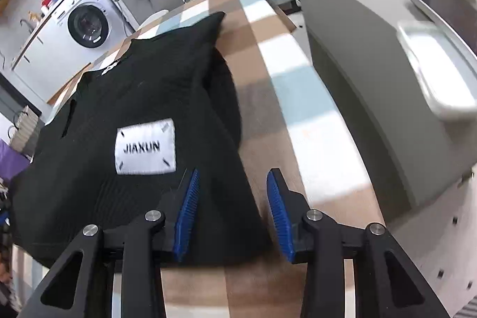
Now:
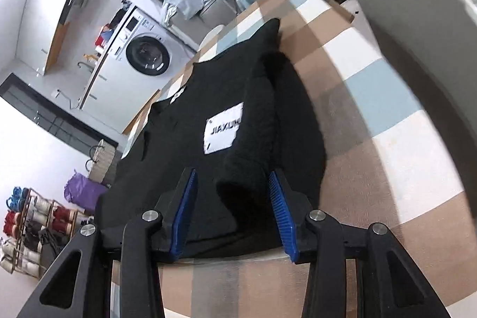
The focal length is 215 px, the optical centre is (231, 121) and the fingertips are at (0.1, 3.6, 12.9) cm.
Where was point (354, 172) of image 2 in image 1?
[267, 156]
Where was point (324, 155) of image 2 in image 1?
[240, 137]
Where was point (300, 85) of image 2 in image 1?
[228, 73]
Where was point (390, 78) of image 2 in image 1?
[314, 82]
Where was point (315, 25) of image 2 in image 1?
[256, 25]
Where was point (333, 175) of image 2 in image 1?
[247, 156]
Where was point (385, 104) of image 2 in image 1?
[305, 102]
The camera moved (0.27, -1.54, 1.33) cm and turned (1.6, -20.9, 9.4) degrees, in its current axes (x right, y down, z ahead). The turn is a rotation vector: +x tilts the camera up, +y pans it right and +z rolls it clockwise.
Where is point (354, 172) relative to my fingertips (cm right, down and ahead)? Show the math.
Same point in image 1: (267, 156)
Lens distortion: too large to triangulate
Estimated depth ≈ 14.0 cm
Right of the camera ≈ 9.2 cm
Down from the camera ≈ 3.9 cm
Offset = (right, down, depth) - fingertips = (9.2, 3.9, 14.0) - (0.1, 3.6, 12.9) = (9.1, 0.3, 1.1) cm
Is that point where the fingertips would close? no
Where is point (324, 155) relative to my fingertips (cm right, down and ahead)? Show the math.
Same point in image 1: (240, 137)
Lens distortion: too large to triangulate
Estimated depth ≈ 16.6 cm
Right of the camera ≈ 7.7 cm
Down from the camera ≈ 2.8 cm
Offset = (right, down, depth) - fingertips = (7.7, 2.8, 16.6) - (0.1, 3.6, 12.9) = (7.6, -0.8, 3.7) cm
Is that point where the fingertips would close? no
